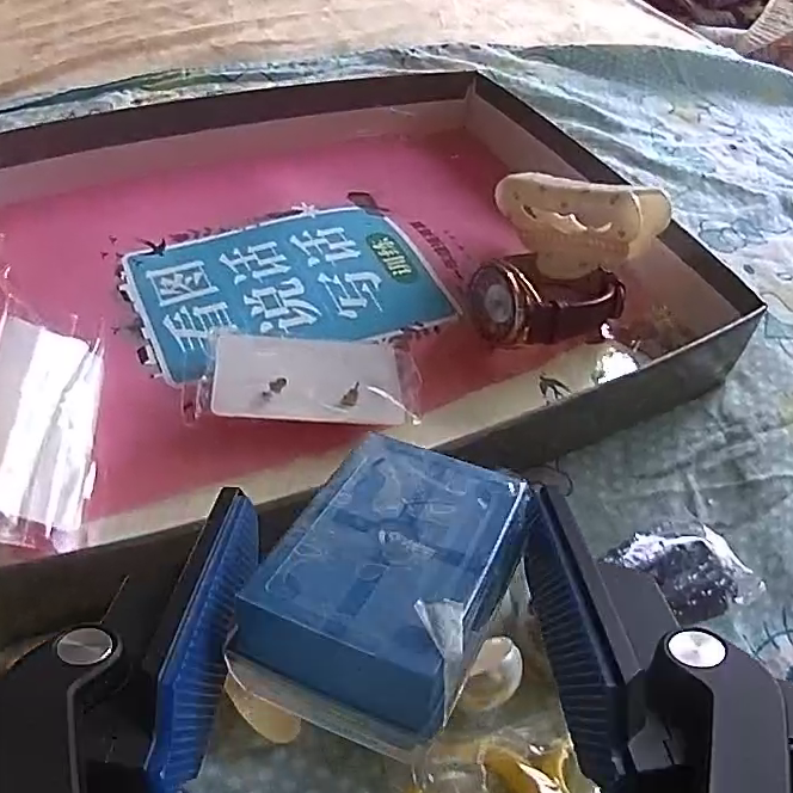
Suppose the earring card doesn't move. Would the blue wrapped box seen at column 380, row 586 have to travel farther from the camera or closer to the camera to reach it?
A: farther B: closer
A
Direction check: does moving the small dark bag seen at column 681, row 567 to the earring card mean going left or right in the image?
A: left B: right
A
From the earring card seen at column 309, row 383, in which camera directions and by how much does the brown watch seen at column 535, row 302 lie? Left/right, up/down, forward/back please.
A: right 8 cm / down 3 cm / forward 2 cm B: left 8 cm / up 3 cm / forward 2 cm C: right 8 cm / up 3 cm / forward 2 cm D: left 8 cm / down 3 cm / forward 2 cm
C
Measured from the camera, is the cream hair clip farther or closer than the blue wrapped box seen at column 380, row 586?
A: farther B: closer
A
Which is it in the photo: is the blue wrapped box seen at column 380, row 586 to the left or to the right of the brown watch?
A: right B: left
B
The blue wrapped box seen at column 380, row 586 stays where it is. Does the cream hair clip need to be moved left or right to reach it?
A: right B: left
B
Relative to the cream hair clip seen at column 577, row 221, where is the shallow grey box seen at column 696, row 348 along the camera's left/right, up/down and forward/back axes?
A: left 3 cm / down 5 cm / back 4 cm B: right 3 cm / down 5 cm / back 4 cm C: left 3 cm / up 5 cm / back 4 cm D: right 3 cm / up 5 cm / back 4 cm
B
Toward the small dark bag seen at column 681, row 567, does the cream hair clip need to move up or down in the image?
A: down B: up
A
